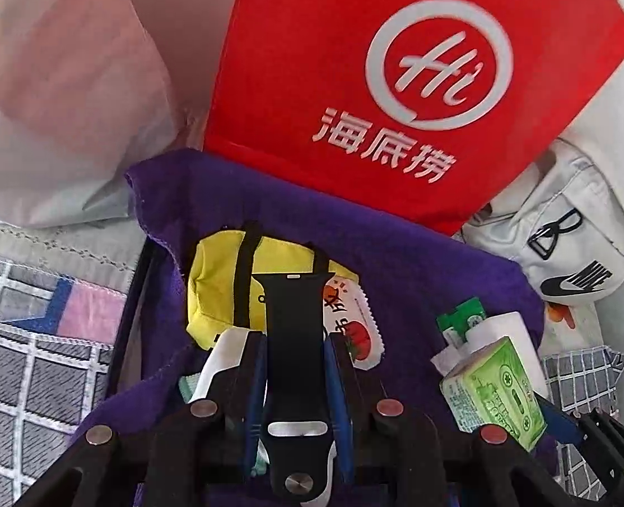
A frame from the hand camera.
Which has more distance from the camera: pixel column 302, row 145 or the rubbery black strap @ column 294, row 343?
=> Pixel column 302, row 145
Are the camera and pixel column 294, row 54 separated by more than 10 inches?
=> No
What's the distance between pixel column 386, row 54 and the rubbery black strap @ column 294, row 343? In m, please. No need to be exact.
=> 0.15 meters
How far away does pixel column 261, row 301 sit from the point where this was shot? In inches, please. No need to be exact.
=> 8 inches
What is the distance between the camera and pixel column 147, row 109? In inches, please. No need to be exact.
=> 7 inches
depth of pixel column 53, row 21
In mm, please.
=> 80 millimeters
